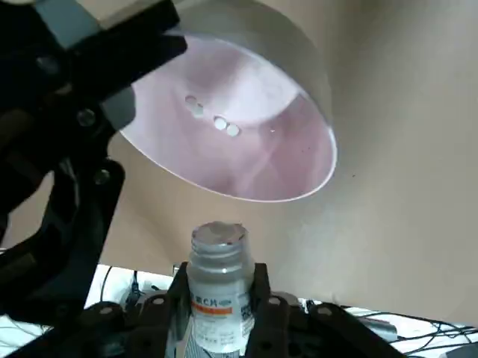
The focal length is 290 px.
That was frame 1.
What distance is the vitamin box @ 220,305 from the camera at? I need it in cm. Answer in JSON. {"value_cm": 12.1}
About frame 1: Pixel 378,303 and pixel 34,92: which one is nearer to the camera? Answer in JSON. {"value": "pixel 34,92"}
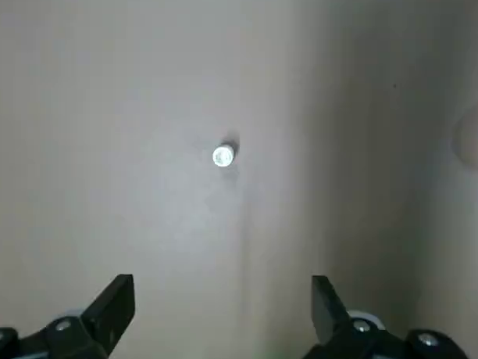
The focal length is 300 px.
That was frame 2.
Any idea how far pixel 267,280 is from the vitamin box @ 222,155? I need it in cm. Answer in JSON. {"value_cm": 27.4}
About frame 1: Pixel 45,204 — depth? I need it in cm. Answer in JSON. {"value_cm": 52.2}
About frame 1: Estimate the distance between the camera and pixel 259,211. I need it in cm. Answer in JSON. {"value_cm": 49.1}
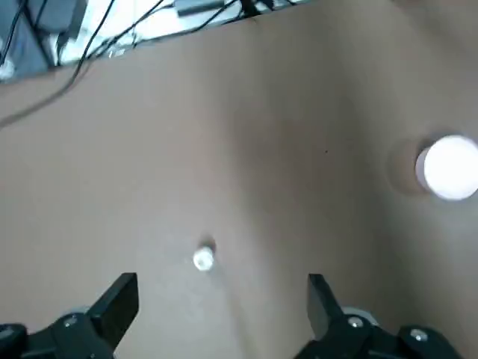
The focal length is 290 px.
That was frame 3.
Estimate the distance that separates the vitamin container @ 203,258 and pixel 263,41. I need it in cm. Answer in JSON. {"value_cm": 43.4}
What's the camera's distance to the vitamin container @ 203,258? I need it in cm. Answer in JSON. {"value_cm": 51.6}
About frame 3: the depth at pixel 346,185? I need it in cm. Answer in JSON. {"value_cm": 58.1}
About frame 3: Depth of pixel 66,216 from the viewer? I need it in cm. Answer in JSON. {"value_cm": 55.0}
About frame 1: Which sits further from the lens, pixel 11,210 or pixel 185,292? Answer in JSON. {"value": "pixel 185,292"}
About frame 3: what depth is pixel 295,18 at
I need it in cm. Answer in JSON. {"value_cm": 57.6}
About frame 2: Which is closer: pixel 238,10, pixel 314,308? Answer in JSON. {"value": "pixel 314,308"}
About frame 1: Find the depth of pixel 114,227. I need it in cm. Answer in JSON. {"value_cm": 53.7}
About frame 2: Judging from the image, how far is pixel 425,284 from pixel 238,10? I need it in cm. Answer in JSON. {"value_cm": 61.9}
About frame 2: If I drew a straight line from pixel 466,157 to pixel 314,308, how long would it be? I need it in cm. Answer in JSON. {"value_cm": 54.3}
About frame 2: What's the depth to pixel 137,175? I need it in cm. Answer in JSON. {"value_cm": 57.7}
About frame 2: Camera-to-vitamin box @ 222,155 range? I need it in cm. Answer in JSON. {"value_cm": 51.1}
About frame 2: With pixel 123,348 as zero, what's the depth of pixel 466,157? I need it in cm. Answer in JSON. {"value_cm": -13.7}
